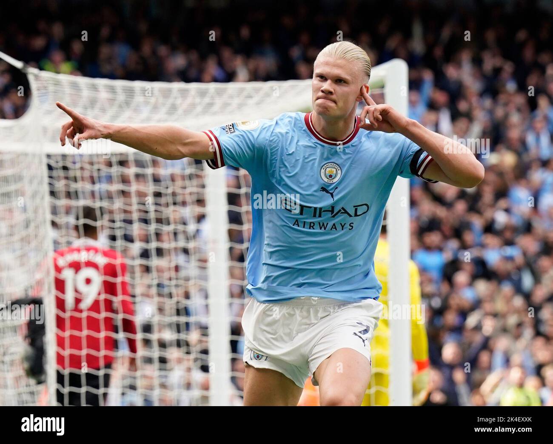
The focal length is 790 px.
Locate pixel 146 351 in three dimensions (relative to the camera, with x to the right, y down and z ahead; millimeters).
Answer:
(-1365, 1361, 8305)

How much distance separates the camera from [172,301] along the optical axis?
25.3 feet

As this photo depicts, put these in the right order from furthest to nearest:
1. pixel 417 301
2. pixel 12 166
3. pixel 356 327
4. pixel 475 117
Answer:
pixel 475 117 → pixel 12 166 → pixel 417 301 → pixel 356 327

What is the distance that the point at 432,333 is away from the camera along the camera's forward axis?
10406mm

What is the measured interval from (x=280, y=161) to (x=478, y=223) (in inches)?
346

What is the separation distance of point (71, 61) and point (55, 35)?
0.82 meters

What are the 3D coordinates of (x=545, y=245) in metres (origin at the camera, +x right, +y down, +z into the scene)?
(4.00, 0.35, 11.78)

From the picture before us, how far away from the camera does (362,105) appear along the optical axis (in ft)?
30.3

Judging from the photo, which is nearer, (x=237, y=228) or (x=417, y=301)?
(x=417, y=301)

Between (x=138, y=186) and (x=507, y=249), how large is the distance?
20.5 ft

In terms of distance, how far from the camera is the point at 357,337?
374cm

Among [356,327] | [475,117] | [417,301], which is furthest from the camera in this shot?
[475,117]

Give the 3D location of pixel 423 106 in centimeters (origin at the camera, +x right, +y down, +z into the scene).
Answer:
(267, -209, 1436)

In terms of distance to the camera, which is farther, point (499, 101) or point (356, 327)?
point (499, 101)

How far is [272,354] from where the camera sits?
3855mm

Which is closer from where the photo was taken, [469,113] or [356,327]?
[356,327]

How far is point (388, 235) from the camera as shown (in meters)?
5.46

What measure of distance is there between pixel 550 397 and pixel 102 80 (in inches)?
240

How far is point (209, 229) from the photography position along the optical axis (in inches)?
275

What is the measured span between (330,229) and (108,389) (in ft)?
13.4

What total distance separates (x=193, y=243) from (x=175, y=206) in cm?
48

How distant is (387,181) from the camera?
3.94 meters

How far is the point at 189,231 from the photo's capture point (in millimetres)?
8664
